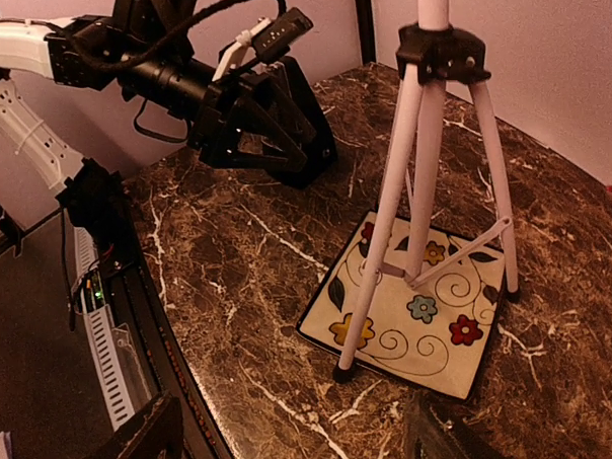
[request] Compared with the tripod at column 423, row 173, is the black rail at column 132, row 323 closer to the camera?
Options: Yes | No
[reply] No
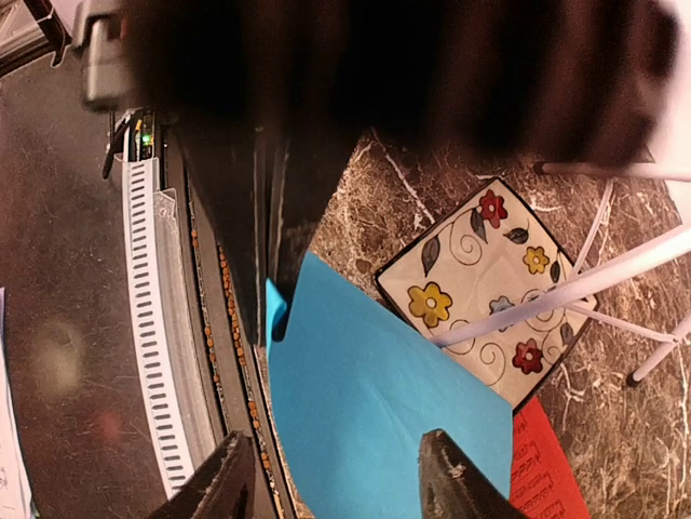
[request] Compared with the spot at column 85, row 497, is the tripod legs at column 605, row 283 closer to the camera?
Options: Yes | No
[reply] Yes
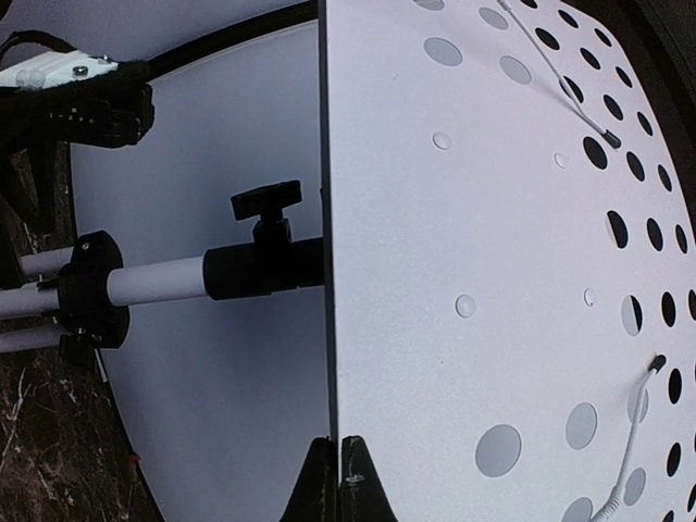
[request] Compared with the white music stand at column 489, row 218, is the spot at column 214, row 444 closer to the camera?
Options: No | Yes
[reply] No
